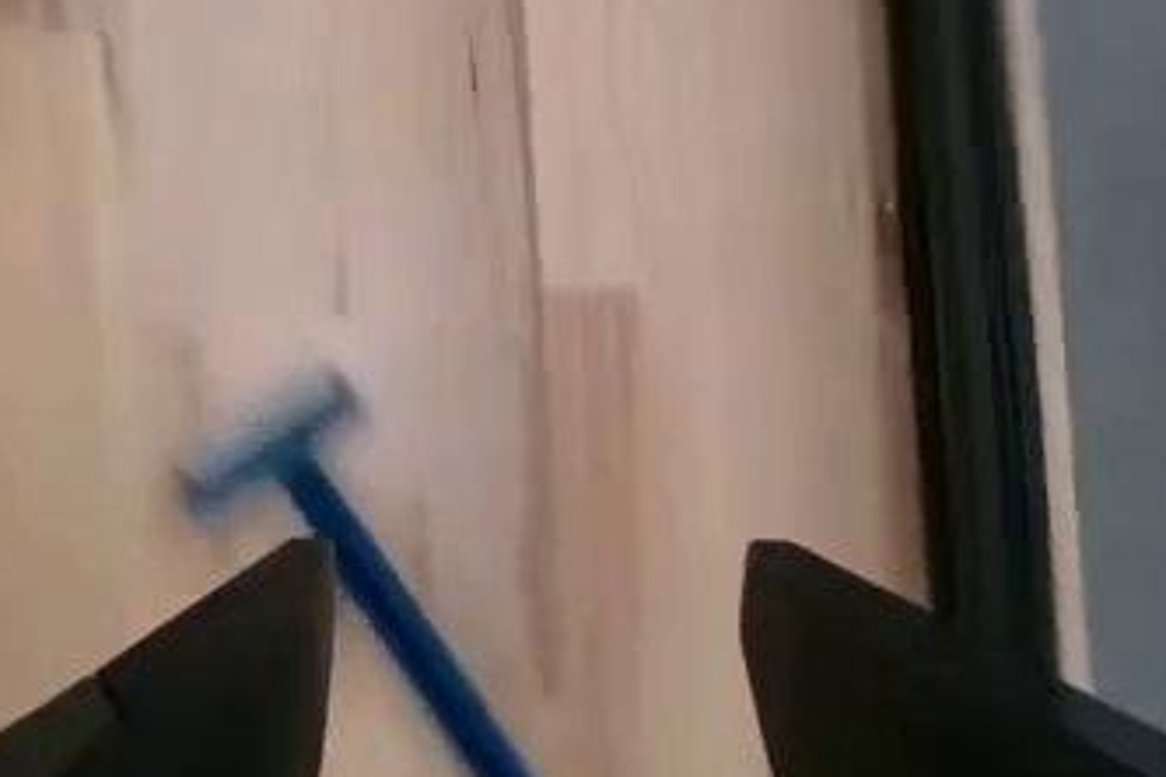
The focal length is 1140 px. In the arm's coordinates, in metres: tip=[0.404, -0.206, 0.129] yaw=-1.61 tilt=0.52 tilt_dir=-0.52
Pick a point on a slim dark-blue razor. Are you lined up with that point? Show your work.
Slim dark-blue razor: at (376, 614)
Going straight down, the gripper lands at: (312, 537)
Error right in the picture ≈ 0.014 m
Error up in the picture ≈ -0.016 m
Picture right, in the arm's axes = (cos(yaw), sin(yaw)) = (cos(-1.61), sin(-1.61)) = (-0.039, -0.999)
Picture up, in the arm's axes = (-sin(yaw), cos(yaw)) = (0.999, -0.039)
Move = error right × picture right + error up × picture up = 0.014 × (-0.039, -0.999) + (-0.016) × (0.999, -0.039) = (-0.017, -0.013) m
Target = tip + move = (0.404, -0.206) + (-0.017, -0.013) = (0.387, -0.219) m
Distance to move = √((-0.017)² + (-0.013)²) = 0.021 m
Lined up (within 0.02 m)? 0.021 ≥ 0.02, so no
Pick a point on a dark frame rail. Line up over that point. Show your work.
Dark frame rail: at (957, 211)
Going straight down, the gripper lands at: (312, 537)
Error right in the picture ≈ 0.153 m
Error up in the picture ≈ 0.078 m
Picture right, in the arm's axes = (cos(yaw), sin(yaw)) = (cos(-1.61), sin(-1.61)) = (-0.039, -0.999)
Picture up, in the arm's axes = (-sin(yaw), cos(yaw)) = (0.999, -0.039)
Move = error right × picture right + error up × picture up = 0.153 × (-0.039, -0.999) + 0.078 × (0.999, -0.039) = (0.072, -0.156) m
Target = tip + move = (0.404, -0.206) + (0.072, -0.156) = (0.476, -0.362) m
Distance to move = √(0.072² + (-0.156)²) = 0.172 m
Lined up before moving (within 0.02 m)? 0.172 ≥ 0.02, so no
